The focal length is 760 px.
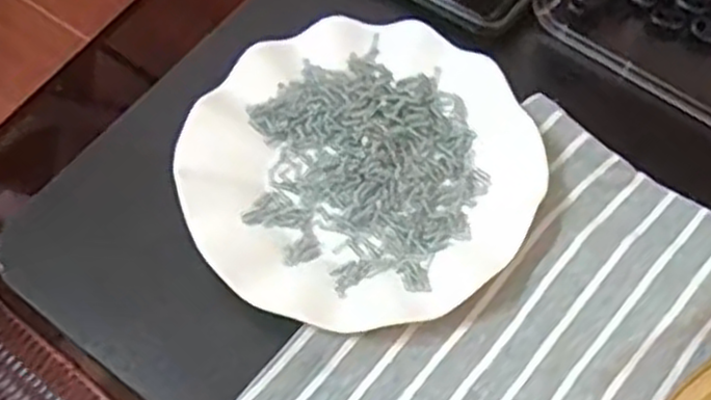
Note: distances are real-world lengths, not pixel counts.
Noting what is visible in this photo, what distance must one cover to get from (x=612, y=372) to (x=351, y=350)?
0.130 m

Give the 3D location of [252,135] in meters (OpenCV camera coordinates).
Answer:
(-0.056, -0.034, 0.427)

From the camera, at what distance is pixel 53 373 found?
2.693 ft

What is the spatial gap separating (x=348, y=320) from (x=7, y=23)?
1.924ft

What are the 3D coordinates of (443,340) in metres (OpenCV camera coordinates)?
(0.045, 0.072, 0.379)

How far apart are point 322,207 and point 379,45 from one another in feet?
0.344

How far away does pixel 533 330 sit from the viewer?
38.0 cm

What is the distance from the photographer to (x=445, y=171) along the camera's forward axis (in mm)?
416

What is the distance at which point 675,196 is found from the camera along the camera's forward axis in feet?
1.339

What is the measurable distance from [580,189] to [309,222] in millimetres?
149

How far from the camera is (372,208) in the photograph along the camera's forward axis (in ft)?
1.336

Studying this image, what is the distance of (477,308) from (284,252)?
0.341 ft

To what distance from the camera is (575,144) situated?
425 millimetres

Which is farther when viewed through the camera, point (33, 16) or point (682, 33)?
point (33, 16)

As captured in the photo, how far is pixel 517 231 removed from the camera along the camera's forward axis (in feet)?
1.269

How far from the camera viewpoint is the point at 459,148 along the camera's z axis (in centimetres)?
42.1

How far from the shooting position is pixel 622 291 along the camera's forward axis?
1.263ft

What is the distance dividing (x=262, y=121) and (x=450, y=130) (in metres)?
0.104

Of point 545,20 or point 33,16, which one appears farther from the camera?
point 33,16

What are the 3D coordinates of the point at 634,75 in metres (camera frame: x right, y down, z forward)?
(0.167, -0.073, 0.456)
